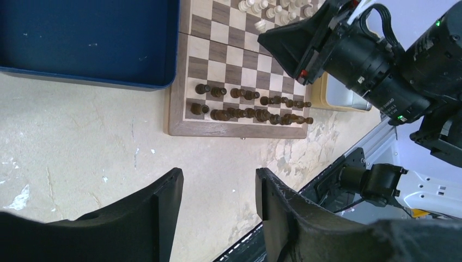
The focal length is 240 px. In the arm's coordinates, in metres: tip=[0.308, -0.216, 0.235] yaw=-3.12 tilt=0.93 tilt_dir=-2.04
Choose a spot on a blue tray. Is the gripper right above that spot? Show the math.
Blue tray: pixel (104, 41)
Spot straight below the gripper: (145, 144)
Error right in the picture ≈ -0.050 m
Error up in the picture ≈ 0.134 m
Picture right, in the arm's axes = (cos(yaw), sin(yaw)) = (cos(-3.12), sin(-3.12)) = (-1.000, -0.022)
Picture up, in the arm's axes = (-sin(yaw), cos(yaw)) = (0.022, -1.000)
Move = error right × picture right + error up × picture up = -0.050 × (-1.000, -0.022) + 0.134 × (0.022, -1.000) = (0.053, -0.133) m
New position = tip + move = (0.308, -0.216) + (0.053, -0.133) = (0.361, -0.349) m
Distance to move = √(0.053² + (-0.133)²) = 0.143 m
Lined up (within 0.02 m)? 0.143 ≥ 0.02, so no
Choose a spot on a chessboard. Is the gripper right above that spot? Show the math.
Chessboard: pixel (225, 61)
Spot straight below the gripper: (145, 144)
Error right in the picture ≈ 0.114 m
Error up in the picture ≈ 0.126 m
Picture right, in the arm's axes = (cos(yaw), sin(yaw)) = (cos(-3.12), sin(-3.12)) = (-1.000, -0.022)
Picture up, in the arm's axes = (-sin(yaw), cos(yaw)) = (0.022, -1.000)
Move = error right × picture right + error up × picture up = 0.114 × (-1.000, -0.022) + 0.126 × (0.022, -1.000) = (-0.111, -0.129) m
New position = tip + move = (0.308, -0.216) + (-0.111, -0.129) = (0.197, -0.345) m
Distance to move = √((-0.111)² + (-0.129)²) = 0.170 m
Lined up (within 0.02 m)? 0.170 ≥ 0.02, so no
